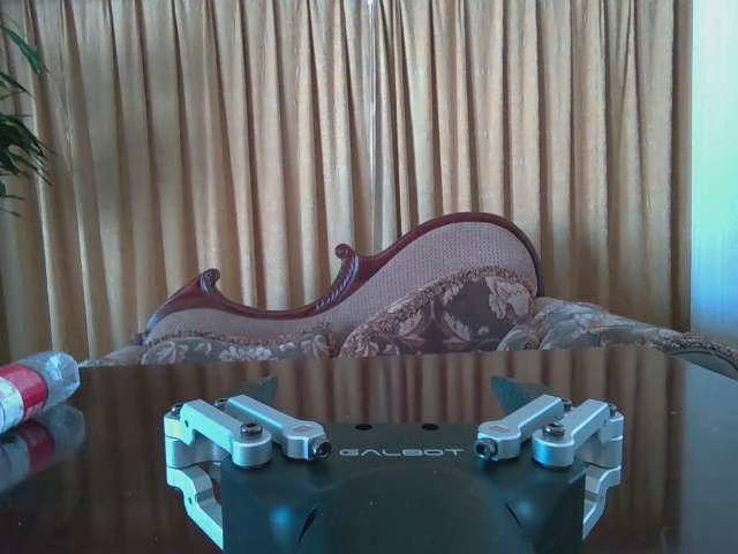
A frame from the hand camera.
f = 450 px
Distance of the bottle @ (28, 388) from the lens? Around 1.5 ft.
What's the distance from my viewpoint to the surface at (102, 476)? Maybe 1.2 ft.
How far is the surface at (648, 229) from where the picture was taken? 7.8 ft.
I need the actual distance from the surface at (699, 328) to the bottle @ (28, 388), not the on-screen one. It comes to 7.7 ft.
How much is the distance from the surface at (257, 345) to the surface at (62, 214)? Roughly 5.0 ft.
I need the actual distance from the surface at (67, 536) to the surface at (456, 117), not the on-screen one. I'd say 7.9 ft.
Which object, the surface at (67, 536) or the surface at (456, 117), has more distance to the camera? I think the surface at (456, 117).
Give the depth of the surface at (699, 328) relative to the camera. The depth is 6.4 ft.
